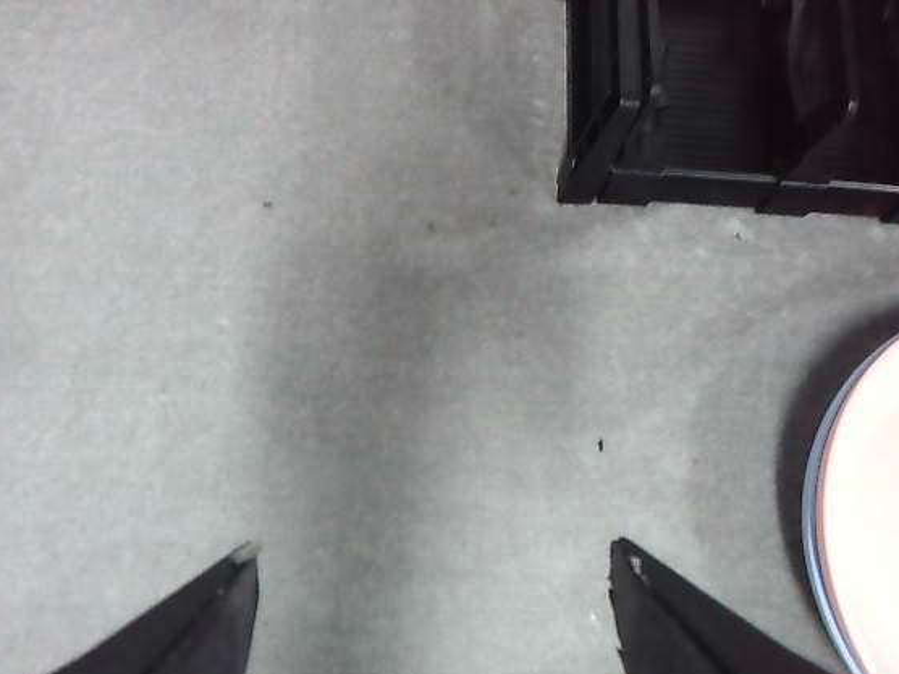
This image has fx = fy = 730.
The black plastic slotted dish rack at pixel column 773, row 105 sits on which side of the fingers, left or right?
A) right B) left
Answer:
A) right
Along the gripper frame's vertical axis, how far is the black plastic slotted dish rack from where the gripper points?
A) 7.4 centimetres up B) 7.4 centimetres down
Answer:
A) 7.4 centimetres up
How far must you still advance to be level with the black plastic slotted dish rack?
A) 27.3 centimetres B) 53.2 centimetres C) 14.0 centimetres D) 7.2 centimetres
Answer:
A) 27.3 centimetres
